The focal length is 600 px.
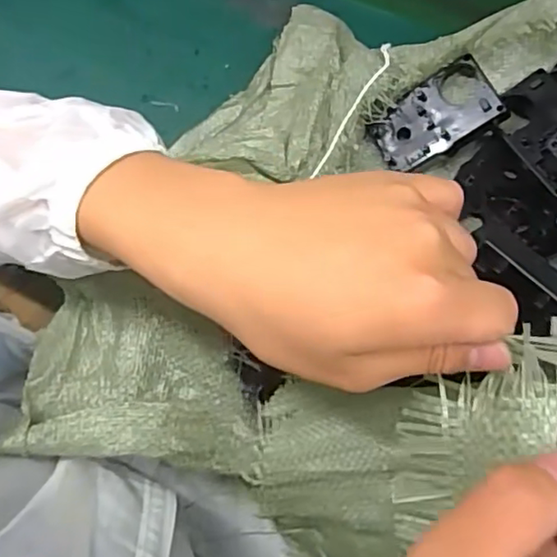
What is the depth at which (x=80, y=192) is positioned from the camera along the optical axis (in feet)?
0.89

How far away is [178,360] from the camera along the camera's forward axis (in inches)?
15.21

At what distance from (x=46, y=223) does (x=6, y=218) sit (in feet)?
0.06

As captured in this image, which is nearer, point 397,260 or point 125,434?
point 397,260

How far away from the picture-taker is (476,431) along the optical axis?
24.9 centimetres

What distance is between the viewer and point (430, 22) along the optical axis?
52.9cm

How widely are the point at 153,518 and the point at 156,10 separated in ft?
1.42

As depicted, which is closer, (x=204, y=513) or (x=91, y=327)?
(x=91, y=327)

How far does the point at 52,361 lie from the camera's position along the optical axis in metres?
0.38

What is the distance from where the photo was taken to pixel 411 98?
45.7cm

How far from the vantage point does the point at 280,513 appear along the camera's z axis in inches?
14.65

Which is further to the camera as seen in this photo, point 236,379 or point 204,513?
point 204,513

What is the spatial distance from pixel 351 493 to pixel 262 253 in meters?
0.16

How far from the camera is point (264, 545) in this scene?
48.7 centimetres

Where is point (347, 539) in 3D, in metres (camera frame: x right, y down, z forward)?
(0.038, 0.135, 0.347)

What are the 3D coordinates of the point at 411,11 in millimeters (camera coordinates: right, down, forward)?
(127, -252, 527)

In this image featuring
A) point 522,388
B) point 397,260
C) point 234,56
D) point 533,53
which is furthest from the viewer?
point 234,56

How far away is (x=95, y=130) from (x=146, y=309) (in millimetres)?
130

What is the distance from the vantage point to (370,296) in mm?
214

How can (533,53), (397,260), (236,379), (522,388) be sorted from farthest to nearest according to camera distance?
(533,53)
(236,379)
(522,388)
(397,260)

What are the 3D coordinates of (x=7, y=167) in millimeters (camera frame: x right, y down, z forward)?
(-124, -53, 283)

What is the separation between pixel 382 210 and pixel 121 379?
8.45 inches

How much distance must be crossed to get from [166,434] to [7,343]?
0.13 metres
